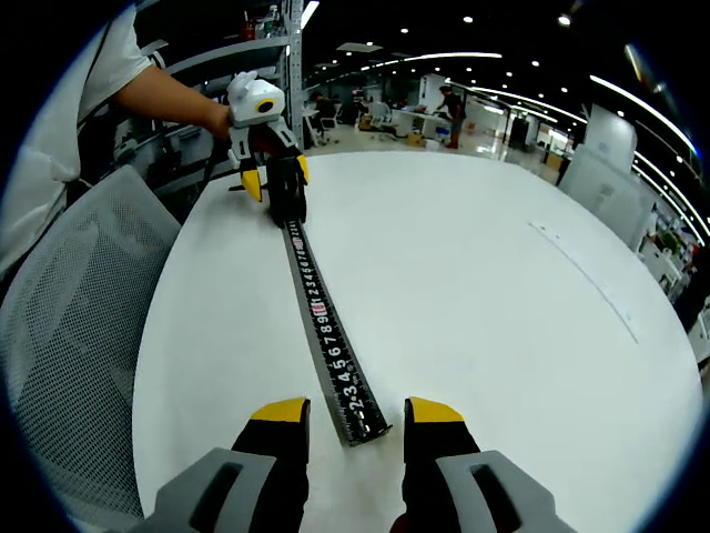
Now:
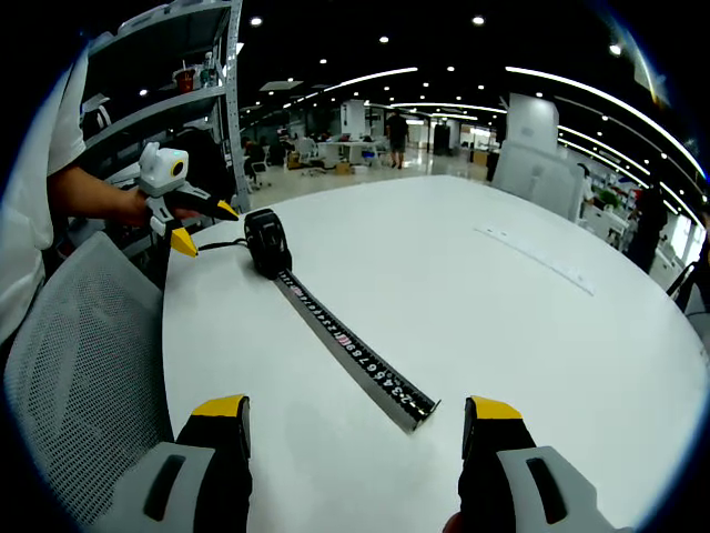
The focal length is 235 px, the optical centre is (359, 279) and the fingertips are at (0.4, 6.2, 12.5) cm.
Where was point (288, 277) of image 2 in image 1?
[297, 227]
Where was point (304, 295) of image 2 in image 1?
[303, 250]
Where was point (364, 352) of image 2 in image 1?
[335, 330]
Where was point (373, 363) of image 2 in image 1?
[338, 347]
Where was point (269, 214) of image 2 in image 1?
[289, 160]
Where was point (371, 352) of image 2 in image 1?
[342, 332]
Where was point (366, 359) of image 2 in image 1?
[333, 339]
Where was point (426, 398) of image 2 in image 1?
[379, 414]
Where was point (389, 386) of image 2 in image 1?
[344, 382]
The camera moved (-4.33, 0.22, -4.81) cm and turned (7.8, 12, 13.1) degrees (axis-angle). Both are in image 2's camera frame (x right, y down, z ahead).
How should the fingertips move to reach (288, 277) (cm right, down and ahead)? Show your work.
In image 1: (297, 227)
Lens distortion: small
With the camera's turn undone = (297, 227) rotated by (-7.8, -12, -13.1) degrees = (235, 279)
Disparity in x = 235 − 288 = -53 px
Pixels from centre = 235 − 359 = -124 px
Depth = (focal length × move right − pixels from centre × move ahead) ÷ disparity = (235 × (-4.33) − (-124) × (-4.81)) ÷ (-53) = (-1017.55 − 596.44) ÷ (-53) = -1613.99 ÷ (-53) = 30.5 cm
Right of the camera ≈ -9.4 cm
Down from the camera ≈ -0.4 cm
From the fingertips = (right, down, depth) − fingertips = (-9.4, -0.4, 30.5) − (0.4, 6.2, 12.5) = (-9.8, -6.6, 18.0) cm
Would closing now pinch that exact spot? no
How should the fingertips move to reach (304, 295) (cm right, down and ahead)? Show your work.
In image 1: (303, 250)
Lens distortion: small
With the camera's turn undone = (303, 250) rotated by (-7.8, -12, -13.1) degrees = (246, 301)
Disparity in x = 246 − 304 = -58 px
Pixels from centre = 246 − 359 = -113 px
Depth = (focal length × move right − pixels from centre × move ahead) ÷ disparity = (235 × (-4.33) − (-113) × (-4.81)) ÷ (-58) = (-1017.55 − 543.53) ÷ (-58) = -1561.08 ÷ (-58) = 26.9 cm
Right of the camera = (x − centre x) × depth ÷ focal length = (304 − 359) × 26.9 ÷ 235 = -6.3 cm
Down from the camera = (y − centre y) × depth ÷ focal length = (295 − 279) × 26.9 ÷ 235 = 1.8 cm
From the fingertips = (right, down, depth) − fingertips = (-6.3, 1.8, 26.9) − (0.4, 6.2, 12.5) = (-6.7, -4.4, 14.4) cm
Would closing now pinch that exact spot? no
